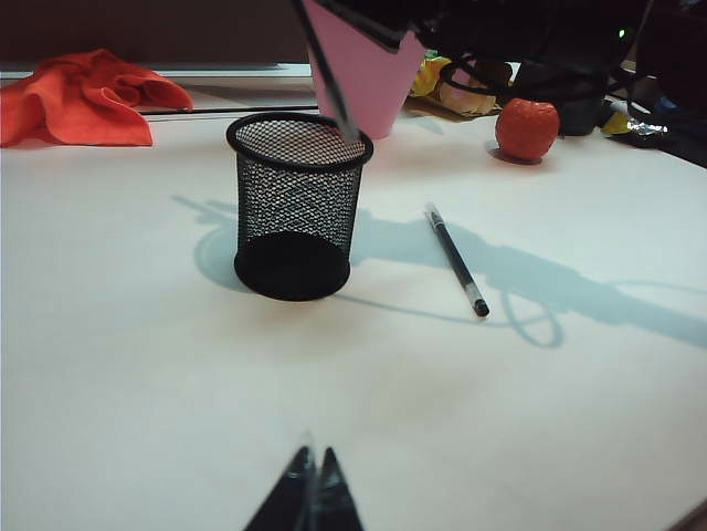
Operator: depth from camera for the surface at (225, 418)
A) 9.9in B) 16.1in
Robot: A
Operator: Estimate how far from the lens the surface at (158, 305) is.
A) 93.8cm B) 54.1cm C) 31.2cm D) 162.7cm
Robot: C
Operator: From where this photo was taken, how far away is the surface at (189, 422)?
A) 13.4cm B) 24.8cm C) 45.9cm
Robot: B
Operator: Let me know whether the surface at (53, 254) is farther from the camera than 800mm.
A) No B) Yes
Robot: A
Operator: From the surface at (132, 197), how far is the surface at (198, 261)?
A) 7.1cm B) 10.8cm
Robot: B
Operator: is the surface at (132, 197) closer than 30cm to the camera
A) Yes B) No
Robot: B
